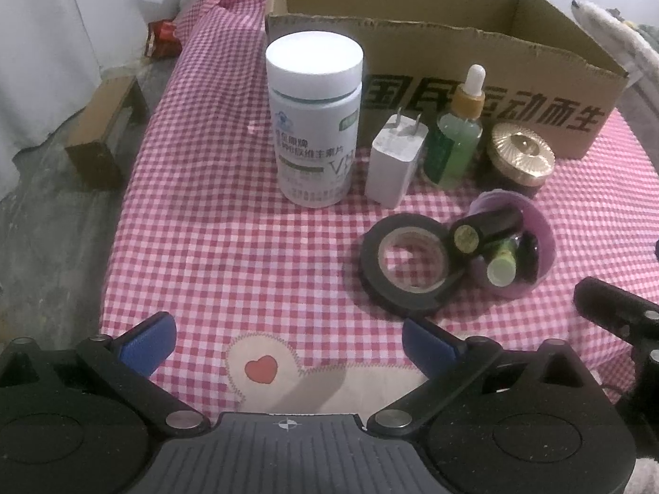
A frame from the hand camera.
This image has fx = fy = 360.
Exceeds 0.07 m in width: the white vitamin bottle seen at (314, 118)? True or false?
false

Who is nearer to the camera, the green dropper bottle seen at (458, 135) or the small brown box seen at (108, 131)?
the green dropper bottle

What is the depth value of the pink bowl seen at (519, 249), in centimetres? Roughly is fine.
17 cm

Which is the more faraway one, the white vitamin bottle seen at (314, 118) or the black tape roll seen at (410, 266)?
the black tape roll

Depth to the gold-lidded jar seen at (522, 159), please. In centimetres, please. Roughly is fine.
20 cm

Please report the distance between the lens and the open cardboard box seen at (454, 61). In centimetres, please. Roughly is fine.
19 cm

